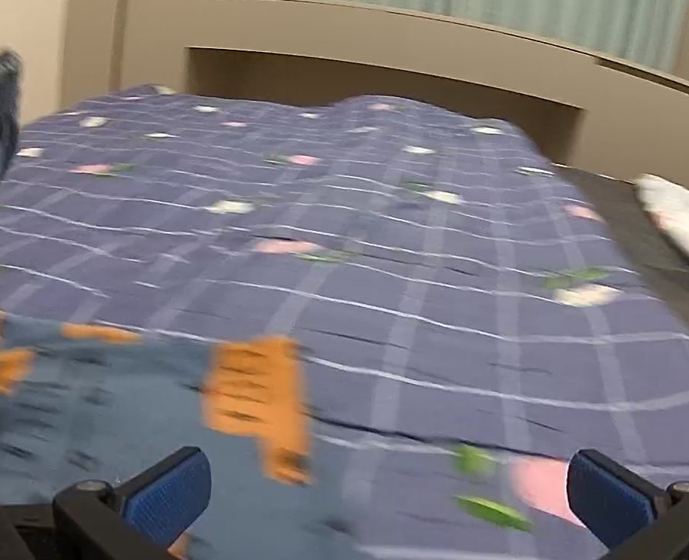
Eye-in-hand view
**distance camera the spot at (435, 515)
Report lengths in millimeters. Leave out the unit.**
197

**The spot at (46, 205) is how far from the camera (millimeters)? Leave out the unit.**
488

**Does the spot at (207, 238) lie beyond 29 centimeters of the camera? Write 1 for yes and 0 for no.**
1

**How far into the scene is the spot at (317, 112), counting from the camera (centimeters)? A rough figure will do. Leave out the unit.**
121

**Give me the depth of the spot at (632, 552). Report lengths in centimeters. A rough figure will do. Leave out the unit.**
6

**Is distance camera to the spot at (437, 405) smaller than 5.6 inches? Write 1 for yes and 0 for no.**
0

